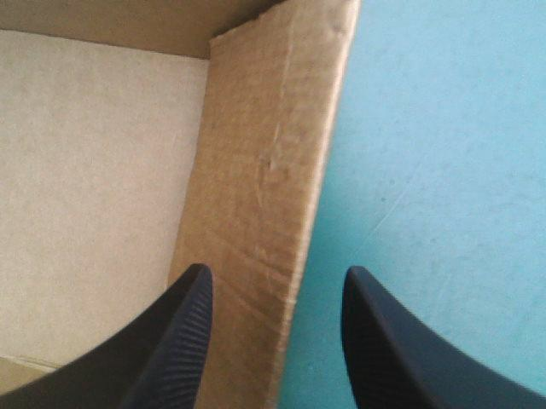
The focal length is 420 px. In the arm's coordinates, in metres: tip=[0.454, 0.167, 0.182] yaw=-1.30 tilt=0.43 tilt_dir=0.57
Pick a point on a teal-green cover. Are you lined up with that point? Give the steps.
Teal-green cover: at (432, 200)
Spot straight below the gripper: (276, 295)
Error right in the image ≈ 0.067 m
Error up in the image ≈ 0.030 m
Image right, in the arm's axes = (cos(yaw), sin(yaw)) = (cos(-1.30), sin(-1.30)) = (0.267, -0.964)
Image up, in the arm's axes = (-sin(yaw), cos(yaw)) = (0.964, 0.267)
Move = error right × image right + error up × image up = 0.067 × (0.267, -0.964) + 0.030 × (0.964, 0.267) = (0.047, -0.057) m
Target = tip + move = (0.454, 0.167) + (0.047, -0.057) = (0.501, 0.110) m
Length of the move = √(0.047² + (-0.057)²) = 0.074 m
Lined up (within 0.02 m)? 0.074 ≥ 0.02, so no
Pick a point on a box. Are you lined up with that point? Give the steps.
Box: at (158, 155)
Spot straight below the gripper: (276, 295)
Error right in the image ≈ -0.075 m
Error up in the image ≈ 0.051 m
Image right, in the arm's axes = (cos(yaw), sin(yaw)) = (cos(-1.30), sin(-1.30)) = (0.267, -0.964)
Image up, in the arm's axes = (-sin(yaw), cos(yaw)) = (0.964, 0.267)
Move = error right × image right + error up × image up = -0.075 × (0.267, -0.964) + 0.051 × (0.964, 0.267) = (0.029, 0.086) m
Target = tip + move = (0.454, 0.167) + (0.029, 0.086) = (0.483, 0.253) m
Length of the move = √(0.029² + 0.086²) = 0.091 m
Lined up (within 0.02 m)? 0.091 ≥ 0.02, so no
